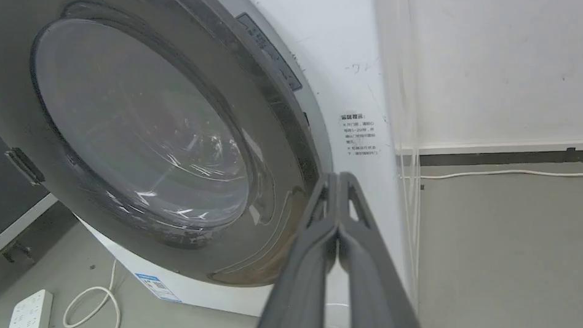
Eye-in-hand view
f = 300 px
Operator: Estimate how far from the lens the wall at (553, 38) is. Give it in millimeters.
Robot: The depth is 573 mm.
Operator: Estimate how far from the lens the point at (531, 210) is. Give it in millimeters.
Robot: The depth is 654 mm.
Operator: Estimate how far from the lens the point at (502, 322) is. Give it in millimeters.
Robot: The depth is 503 mm.
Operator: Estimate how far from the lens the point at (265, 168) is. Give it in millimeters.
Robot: The depth is 291 mm.
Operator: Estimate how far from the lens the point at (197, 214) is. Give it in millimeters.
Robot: The depth is 484 mm.
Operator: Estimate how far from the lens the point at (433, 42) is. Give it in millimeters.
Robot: The depth is 672 mm.
